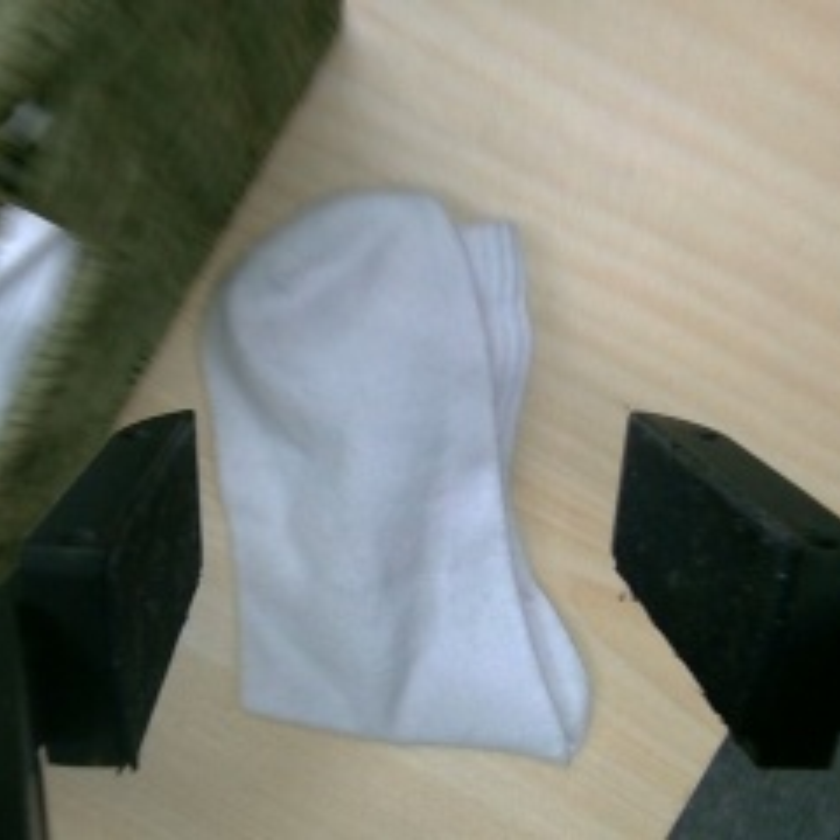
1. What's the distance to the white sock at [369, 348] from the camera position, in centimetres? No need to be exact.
The camera is 20 centimetres from the white sock at [369, 348].
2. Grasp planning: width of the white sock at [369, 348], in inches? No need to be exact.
Probably around 3 inches.
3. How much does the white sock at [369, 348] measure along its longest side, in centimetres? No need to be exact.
Best guess, 15 centimetres.
